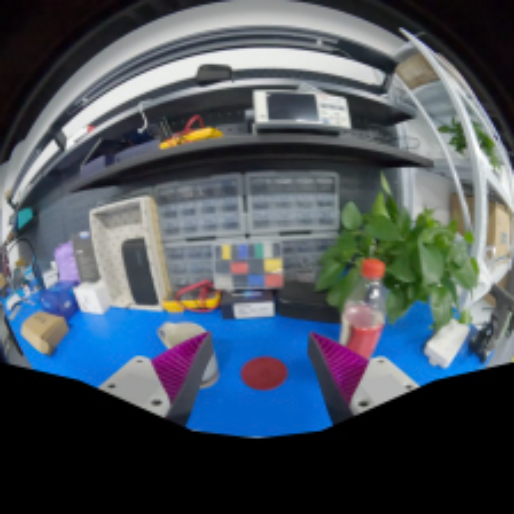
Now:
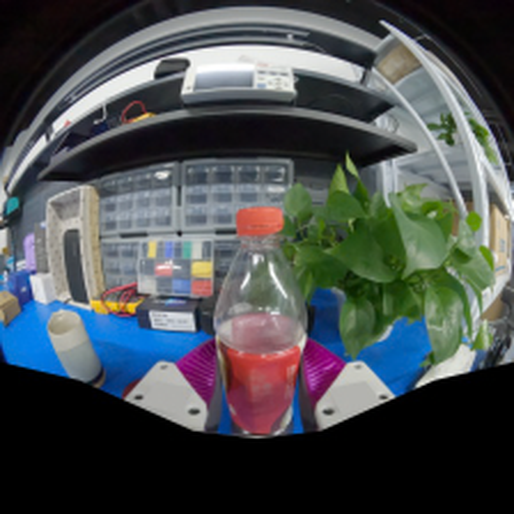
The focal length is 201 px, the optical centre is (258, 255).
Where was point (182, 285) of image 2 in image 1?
[256, 280]
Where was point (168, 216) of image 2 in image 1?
[236, 222]
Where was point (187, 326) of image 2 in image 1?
[266, 313]
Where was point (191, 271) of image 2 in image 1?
[264, 268]
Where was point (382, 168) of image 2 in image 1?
[402, 170]
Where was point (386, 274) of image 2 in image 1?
[411, 276]
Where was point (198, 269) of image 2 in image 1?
[270, 266]
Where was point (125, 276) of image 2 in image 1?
[192, 275]
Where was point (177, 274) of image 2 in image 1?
[252, 271]
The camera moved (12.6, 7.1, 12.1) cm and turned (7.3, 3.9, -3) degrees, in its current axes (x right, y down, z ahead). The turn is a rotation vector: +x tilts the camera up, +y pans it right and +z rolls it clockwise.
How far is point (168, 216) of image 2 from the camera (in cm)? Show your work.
Match in image 1: (236, 222)
Lens distortion: too large to triangulate
Estimated depth ≈ 46.9 cm
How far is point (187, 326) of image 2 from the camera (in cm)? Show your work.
Match in image 1: (266, 313)
Lens distortion: too large to triangulate
Estimated depth ≈ 38.3 cm
